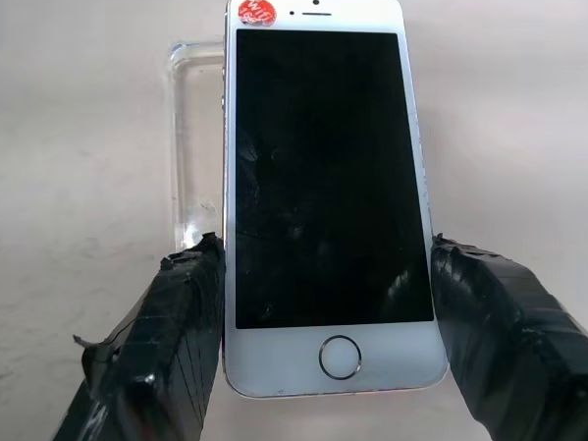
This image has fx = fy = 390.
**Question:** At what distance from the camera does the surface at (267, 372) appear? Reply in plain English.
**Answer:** About 3.6 in from the camera.

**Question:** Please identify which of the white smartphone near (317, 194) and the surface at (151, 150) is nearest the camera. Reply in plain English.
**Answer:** The white smartphone near (317, 194) is the nearer one.

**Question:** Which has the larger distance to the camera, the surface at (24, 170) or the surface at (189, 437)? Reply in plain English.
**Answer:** The surface at (24, 170), by depth.

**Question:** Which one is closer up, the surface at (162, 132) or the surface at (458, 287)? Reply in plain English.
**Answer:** The surface at (458, 287) is nearer.

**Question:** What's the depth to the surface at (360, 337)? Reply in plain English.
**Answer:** Roughly 3.7 in.

